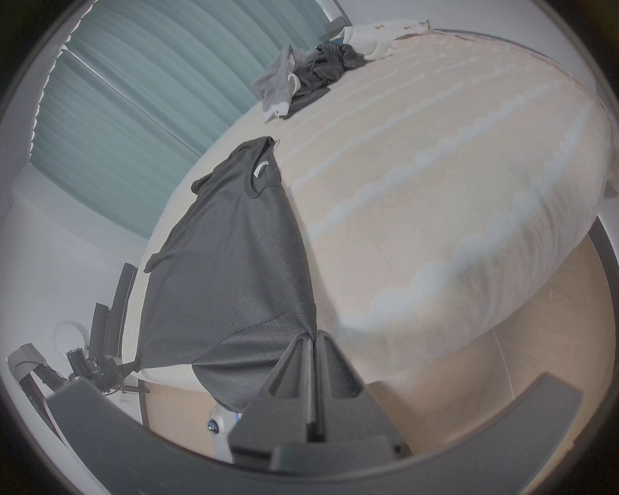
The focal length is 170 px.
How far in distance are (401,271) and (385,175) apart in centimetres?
8.0

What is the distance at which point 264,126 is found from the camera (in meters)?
0.40

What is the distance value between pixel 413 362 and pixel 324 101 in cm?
41.0

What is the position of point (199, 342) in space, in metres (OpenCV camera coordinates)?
(-0.124, 0.108, 0.153)

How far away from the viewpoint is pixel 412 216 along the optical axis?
0.10 meters

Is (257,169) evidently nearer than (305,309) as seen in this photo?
No

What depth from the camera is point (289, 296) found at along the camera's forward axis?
0.368ft

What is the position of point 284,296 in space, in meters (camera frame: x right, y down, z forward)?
(-0.017, 0.035, 0.116)

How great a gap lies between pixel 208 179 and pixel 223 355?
0.41m

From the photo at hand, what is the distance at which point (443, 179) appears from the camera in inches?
3.68

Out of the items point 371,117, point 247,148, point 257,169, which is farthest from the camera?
point 247,148

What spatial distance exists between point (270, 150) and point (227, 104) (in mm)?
1502

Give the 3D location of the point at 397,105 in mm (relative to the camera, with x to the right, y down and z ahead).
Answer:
(111, -178, 155)

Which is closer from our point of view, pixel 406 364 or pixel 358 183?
pixel 406 364

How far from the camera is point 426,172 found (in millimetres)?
103

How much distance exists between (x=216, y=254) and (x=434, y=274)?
0.23 meters

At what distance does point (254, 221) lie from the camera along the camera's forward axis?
0.580 feet

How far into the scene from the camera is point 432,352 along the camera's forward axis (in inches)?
2.71

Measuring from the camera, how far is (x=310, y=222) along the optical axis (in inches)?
5.61

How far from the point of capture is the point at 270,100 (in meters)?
0.36

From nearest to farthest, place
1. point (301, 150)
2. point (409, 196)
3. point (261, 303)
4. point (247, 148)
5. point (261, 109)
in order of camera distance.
point (409, 196) → point (261, 303) → point (301, 150) → point (247, 148) → point (261, 109)

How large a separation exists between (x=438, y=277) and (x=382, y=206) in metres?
0.06

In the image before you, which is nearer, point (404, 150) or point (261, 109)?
point (404, 150)
